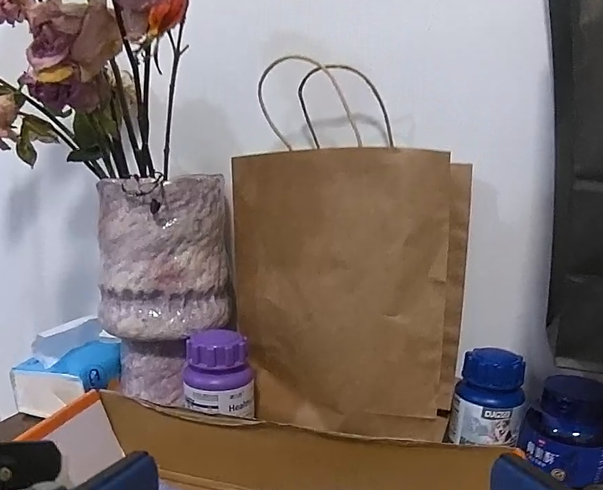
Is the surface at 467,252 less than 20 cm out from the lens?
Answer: no
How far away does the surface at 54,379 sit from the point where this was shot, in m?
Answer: around 0.452 m
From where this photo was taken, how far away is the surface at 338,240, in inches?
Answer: around 16.1 in
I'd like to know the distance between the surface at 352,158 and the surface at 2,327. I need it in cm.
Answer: around 65.8 cm
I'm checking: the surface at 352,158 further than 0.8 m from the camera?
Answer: no
